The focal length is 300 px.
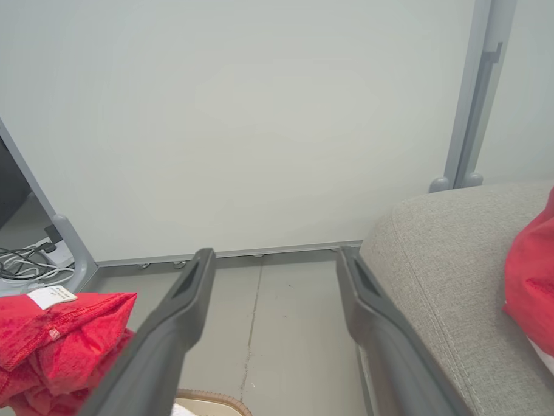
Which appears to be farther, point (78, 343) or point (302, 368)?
point (302, 368)

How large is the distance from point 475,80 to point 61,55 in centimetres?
80.2

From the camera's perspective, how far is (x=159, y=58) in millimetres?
575

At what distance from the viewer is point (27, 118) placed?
631 millimetres

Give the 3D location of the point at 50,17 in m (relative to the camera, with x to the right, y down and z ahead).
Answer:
(-0.409, -0.344, 0.538)

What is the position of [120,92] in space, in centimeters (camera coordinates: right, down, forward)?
(-31.4, -23.1, 60.6)

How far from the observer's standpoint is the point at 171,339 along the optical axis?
70 mm

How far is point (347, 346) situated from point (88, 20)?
802mm

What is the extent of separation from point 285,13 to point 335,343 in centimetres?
64.6

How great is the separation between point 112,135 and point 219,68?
279mm

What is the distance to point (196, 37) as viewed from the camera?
55.7cm

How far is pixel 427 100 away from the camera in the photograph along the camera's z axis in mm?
612

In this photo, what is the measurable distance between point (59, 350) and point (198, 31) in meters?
0.543

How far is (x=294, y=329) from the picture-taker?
0.661 meters

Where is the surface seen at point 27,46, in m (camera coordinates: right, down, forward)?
(-0.473, -0.307, 0.561)

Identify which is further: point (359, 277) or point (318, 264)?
point (318, 264)

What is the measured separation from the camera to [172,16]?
54.1 cm

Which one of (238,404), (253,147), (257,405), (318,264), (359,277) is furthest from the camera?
(318,264)

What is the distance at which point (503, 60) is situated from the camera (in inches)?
22.50

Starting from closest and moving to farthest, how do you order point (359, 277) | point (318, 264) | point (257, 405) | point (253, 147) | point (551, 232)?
point (359, 277) → point (551, 232) → point (257, 405) → point (253, 147) → point (318, 264)

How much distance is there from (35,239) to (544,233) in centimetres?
153.4

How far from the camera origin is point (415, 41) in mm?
559

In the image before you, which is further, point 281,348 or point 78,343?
point 281,348
